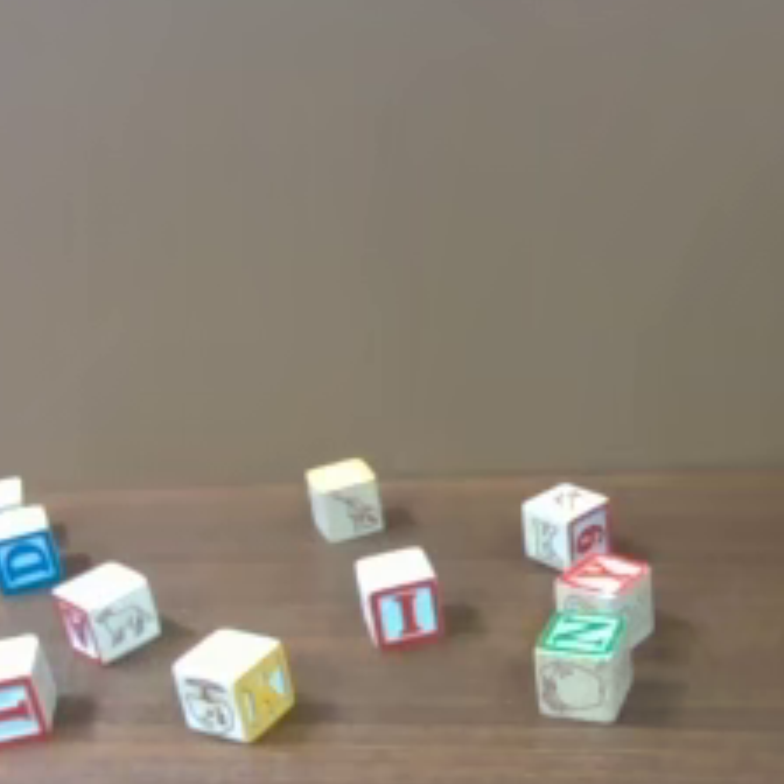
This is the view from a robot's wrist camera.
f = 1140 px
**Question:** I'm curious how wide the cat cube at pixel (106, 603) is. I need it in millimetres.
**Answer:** approximately 37 mm

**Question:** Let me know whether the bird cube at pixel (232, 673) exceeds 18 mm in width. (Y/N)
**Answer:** Y

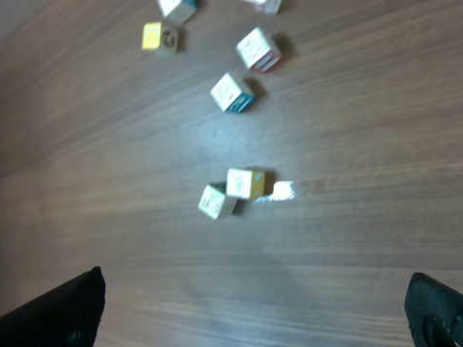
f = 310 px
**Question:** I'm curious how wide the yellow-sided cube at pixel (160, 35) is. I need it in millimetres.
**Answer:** approximately 41 mm

